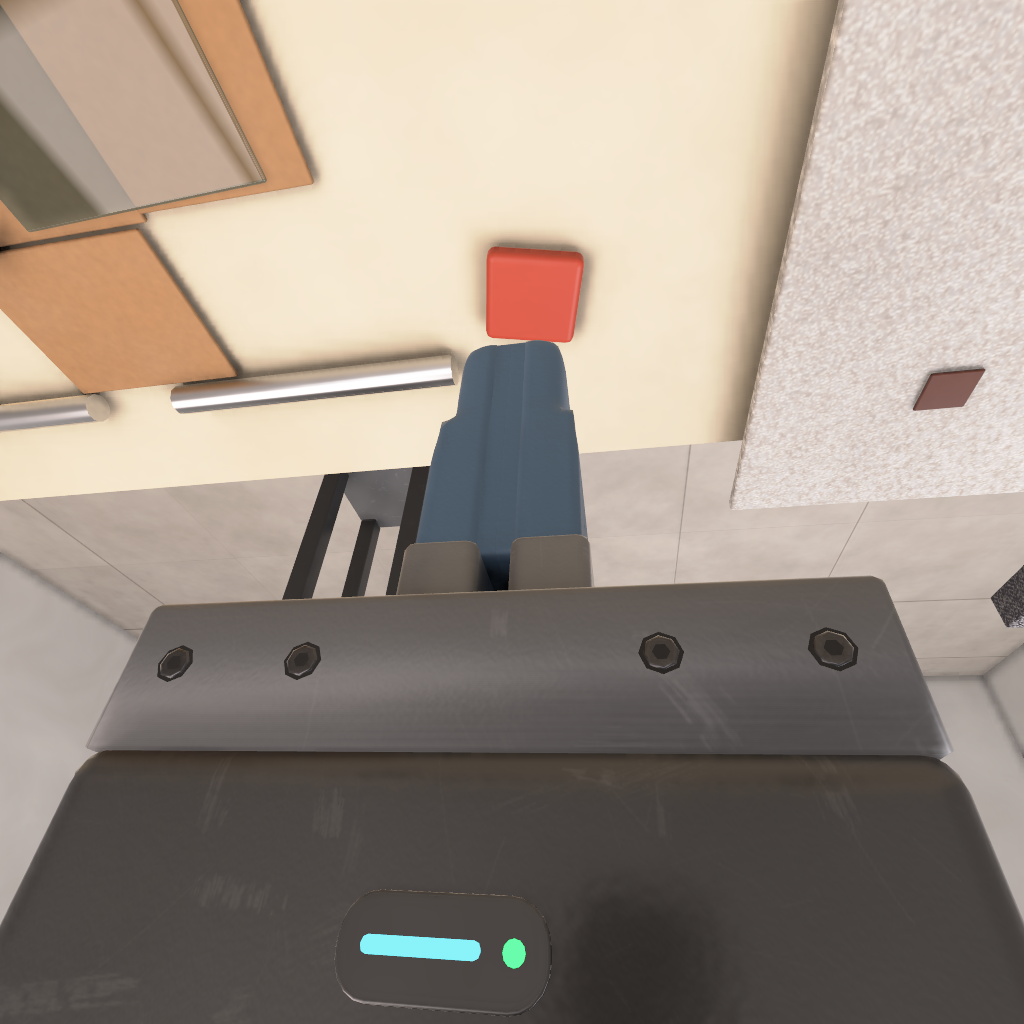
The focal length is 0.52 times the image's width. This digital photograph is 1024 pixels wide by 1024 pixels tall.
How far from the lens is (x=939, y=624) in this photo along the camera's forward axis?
6.790 feet

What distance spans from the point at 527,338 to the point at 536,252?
45mm

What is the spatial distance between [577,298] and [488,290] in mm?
46

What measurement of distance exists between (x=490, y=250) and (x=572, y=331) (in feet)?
0.196

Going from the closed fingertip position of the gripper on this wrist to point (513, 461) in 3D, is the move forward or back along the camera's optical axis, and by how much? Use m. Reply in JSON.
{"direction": "back", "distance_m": 0.036}

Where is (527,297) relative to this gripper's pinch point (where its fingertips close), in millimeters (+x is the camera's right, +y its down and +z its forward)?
(5, -86, 153)

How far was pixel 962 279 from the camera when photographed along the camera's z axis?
0.841ft

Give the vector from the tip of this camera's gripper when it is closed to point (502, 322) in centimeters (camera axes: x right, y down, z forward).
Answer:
(-0.8, -7.7, 16.5)

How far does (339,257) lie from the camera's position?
0.283 meters

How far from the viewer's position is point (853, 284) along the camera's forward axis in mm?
261

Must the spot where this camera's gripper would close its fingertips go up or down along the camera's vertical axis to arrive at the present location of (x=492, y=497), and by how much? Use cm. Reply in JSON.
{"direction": "down", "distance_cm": 2.1}

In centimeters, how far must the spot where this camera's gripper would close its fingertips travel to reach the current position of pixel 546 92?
17.4

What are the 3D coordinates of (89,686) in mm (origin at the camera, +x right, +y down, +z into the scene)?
(-1734, 716, 2277)

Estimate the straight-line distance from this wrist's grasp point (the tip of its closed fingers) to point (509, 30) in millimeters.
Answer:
177

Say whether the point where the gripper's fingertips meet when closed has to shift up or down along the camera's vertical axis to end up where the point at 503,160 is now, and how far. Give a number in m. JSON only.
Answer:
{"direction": "up", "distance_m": 0.131}

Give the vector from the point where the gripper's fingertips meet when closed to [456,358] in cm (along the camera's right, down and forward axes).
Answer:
(-3.6, -6.7, 19.9)

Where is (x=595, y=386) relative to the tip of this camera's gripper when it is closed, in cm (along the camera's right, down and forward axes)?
(4.8, -5.3, 21.1)

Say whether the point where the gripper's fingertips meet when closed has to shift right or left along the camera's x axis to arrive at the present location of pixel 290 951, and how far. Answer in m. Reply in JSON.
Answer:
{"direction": "left", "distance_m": 0.023}

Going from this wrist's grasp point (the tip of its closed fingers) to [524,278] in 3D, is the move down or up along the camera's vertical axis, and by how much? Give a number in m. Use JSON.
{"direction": "up", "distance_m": 0.092}

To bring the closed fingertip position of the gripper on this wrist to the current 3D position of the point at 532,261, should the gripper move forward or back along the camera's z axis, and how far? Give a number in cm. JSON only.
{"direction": "forward", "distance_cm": 13.9}
